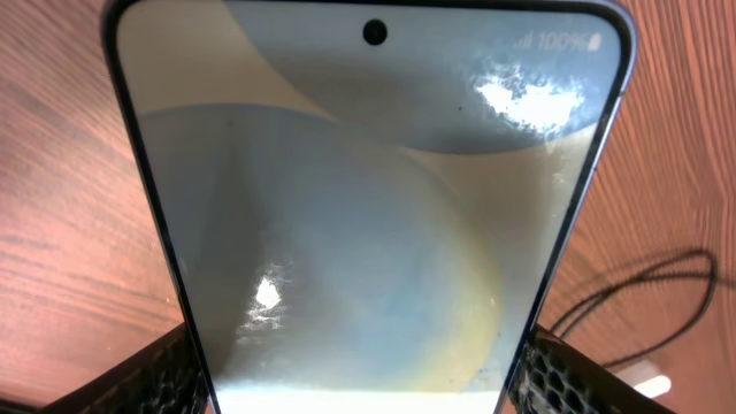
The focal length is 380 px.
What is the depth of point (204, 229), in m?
0.068
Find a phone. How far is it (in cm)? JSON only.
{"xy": [369, 133], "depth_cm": 6.0}
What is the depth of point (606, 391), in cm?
6.1
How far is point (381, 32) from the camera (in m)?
0.054
